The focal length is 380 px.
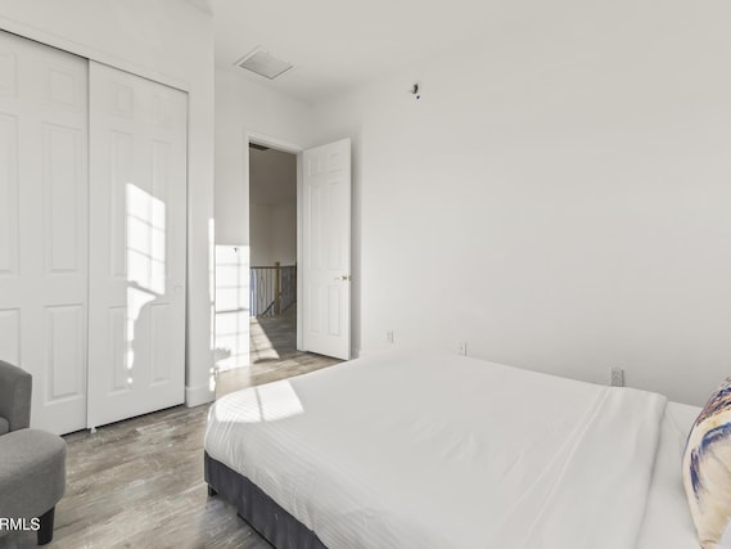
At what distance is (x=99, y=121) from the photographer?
2467 mm

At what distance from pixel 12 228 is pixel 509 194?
346cm

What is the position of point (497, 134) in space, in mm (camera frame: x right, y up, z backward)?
(1127, 1198, -3243)

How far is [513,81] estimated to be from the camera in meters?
3.15

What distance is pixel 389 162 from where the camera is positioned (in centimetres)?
399

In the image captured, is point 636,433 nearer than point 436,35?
Yes

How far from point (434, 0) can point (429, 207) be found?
5.40ft

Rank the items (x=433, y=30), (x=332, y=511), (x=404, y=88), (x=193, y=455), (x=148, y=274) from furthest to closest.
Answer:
(x=404, y=88) > (x=433, y=30) > (x=148, y=274) > (x=193, y=455) > (x=332, y=511)

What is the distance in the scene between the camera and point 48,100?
7.51 ft

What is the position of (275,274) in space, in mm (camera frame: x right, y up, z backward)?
(-1936, 5, -8071)

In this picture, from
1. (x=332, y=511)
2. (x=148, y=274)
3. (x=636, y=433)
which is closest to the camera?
(x=332, y=511)

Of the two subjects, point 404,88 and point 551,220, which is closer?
point 551,220

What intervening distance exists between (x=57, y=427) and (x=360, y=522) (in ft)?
7.86

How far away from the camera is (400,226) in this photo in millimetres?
3922

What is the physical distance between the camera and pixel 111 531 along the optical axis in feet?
5.12

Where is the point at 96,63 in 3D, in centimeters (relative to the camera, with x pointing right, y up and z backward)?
(-177, 139, -246)

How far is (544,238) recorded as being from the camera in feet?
9.92

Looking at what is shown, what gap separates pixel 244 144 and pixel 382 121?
1.49 meters

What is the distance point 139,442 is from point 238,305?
1865 millimetres

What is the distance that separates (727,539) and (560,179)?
2.60 m

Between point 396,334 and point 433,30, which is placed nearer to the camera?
point 433,30

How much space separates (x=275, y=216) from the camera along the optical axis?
11370 mm

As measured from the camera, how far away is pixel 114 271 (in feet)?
8.41
